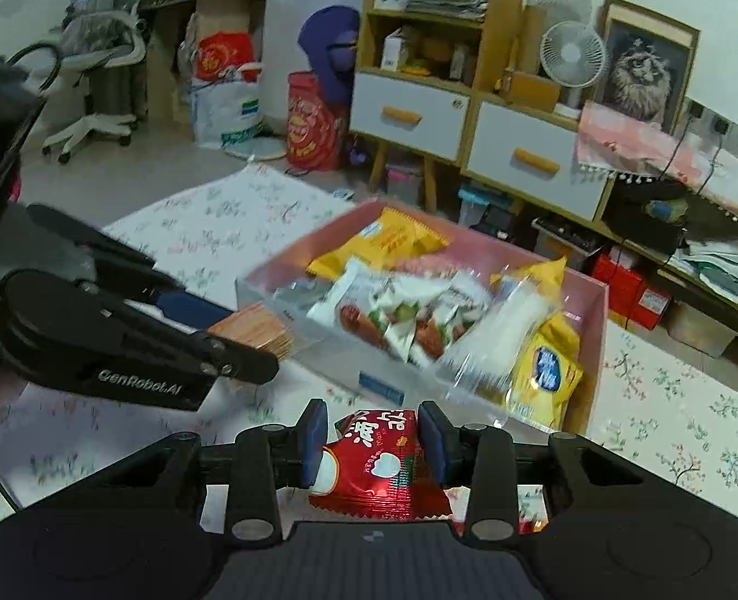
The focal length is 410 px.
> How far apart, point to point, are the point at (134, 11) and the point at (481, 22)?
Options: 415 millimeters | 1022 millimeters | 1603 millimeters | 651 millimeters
1603 millimeters
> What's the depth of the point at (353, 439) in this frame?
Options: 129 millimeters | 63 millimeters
129 millimeters
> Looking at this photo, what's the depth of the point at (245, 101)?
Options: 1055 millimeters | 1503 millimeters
1503 millimeters
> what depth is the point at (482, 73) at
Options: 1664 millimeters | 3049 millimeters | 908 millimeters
908 millimeters
